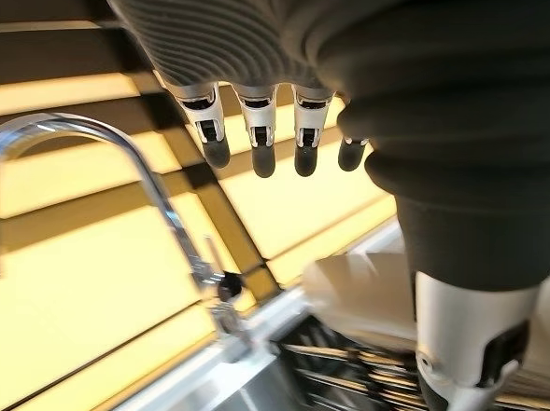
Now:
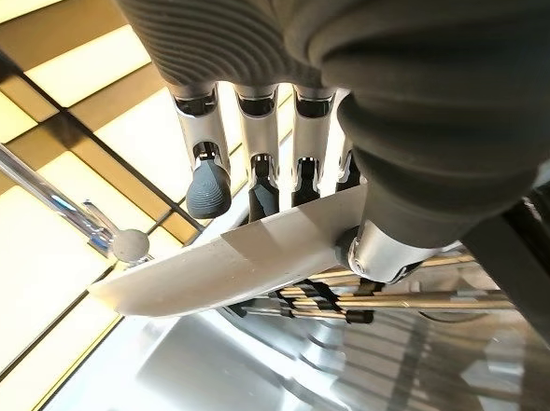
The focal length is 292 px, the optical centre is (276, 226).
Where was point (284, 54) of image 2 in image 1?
on the gripper
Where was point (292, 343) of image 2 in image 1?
out of view
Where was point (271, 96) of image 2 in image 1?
on the gripper
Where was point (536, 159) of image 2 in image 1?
on the gripper
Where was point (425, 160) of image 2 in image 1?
on the gripper
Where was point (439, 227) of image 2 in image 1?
on the gripper
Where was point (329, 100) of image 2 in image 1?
on the gripper
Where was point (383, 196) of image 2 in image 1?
on the gripper
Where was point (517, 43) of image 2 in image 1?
on the gripper
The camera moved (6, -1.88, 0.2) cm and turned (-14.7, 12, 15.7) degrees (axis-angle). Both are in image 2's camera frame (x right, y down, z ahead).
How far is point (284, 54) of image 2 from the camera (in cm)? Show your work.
Match in image 1: it moves with the camera, so can't triangulate
Estimated depth ≈ 8.0 cm
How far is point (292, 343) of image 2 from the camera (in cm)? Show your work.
Match in image 1: out of view, so can't triangulate
Estimated depth ≈ 43.9 cm
